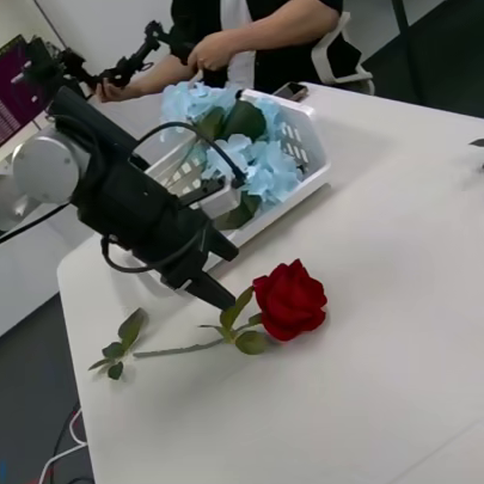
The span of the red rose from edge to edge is eight centimetres.
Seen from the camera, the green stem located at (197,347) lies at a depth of sixty-seven centimetres.
